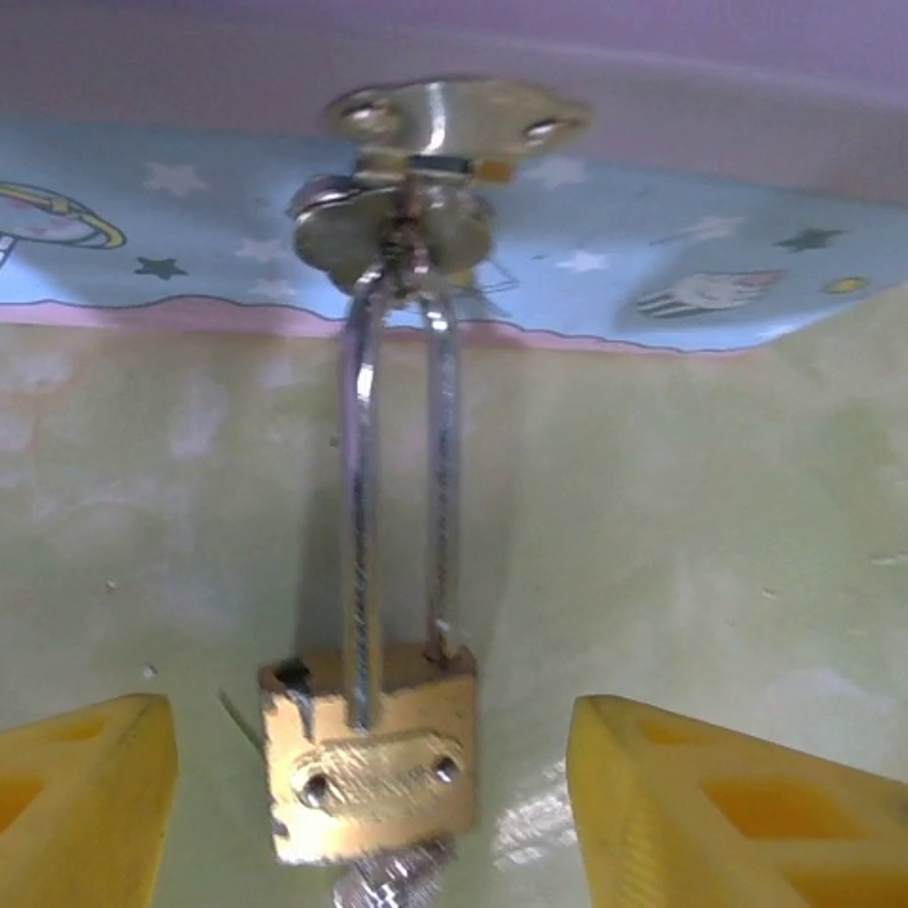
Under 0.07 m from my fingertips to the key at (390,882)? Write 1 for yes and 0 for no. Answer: 1
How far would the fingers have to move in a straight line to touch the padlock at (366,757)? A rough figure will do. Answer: About 1 cm.
